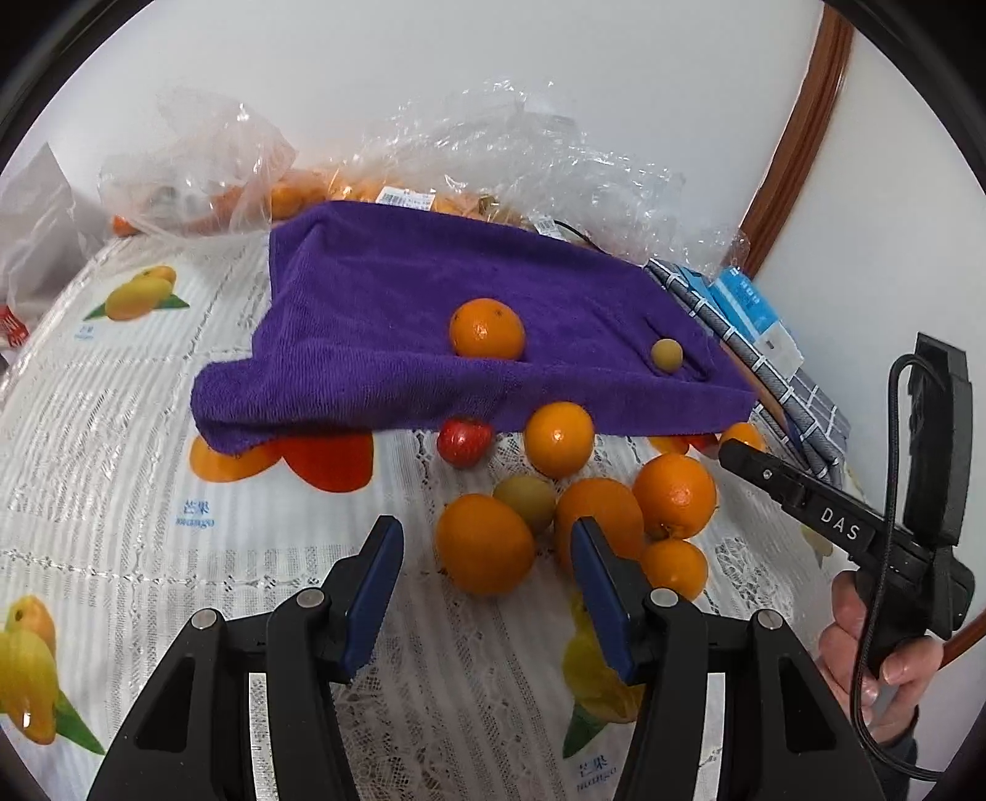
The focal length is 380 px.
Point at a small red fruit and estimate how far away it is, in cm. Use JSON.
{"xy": [463, 440], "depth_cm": 15.4}
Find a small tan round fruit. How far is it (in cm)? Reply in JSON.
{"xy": [529, 496], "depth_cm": 14.4}
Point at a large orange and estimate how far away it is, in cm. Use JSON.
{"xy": [484, 543], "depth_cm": 10.8}
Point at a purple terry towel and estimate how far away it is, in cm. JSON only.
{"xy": [368, 282], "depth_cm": 21.8}
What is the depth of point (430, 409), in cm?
15.7
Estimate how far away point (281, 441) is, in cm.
14.1
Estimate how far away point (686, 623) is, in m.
0.064
